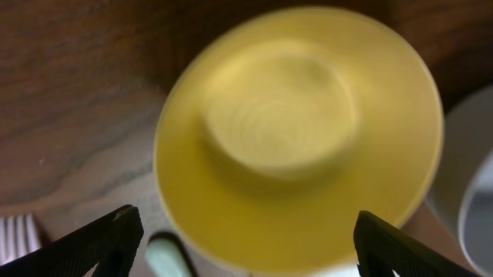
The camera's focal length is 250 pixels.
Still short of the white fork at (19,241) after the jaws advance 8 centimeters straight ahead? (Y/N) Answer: N.
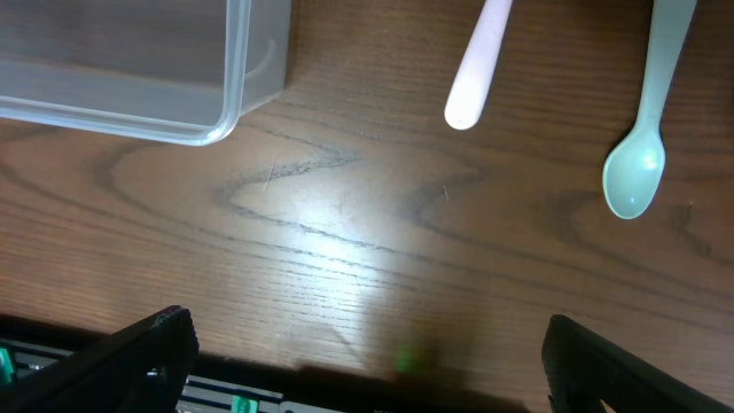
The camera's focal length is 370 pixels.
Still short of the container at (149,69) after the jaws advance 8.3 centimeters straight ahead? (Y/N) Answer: Y.
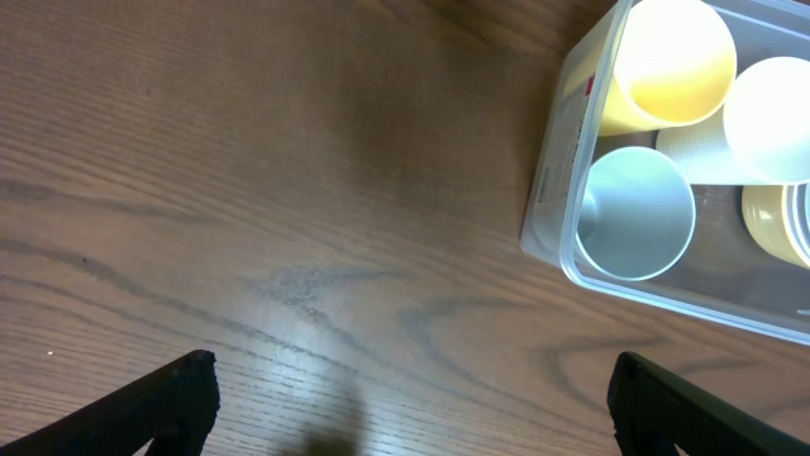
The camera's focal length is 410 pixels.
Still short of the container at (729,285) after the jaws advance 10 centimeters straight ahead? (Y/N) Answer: Y.
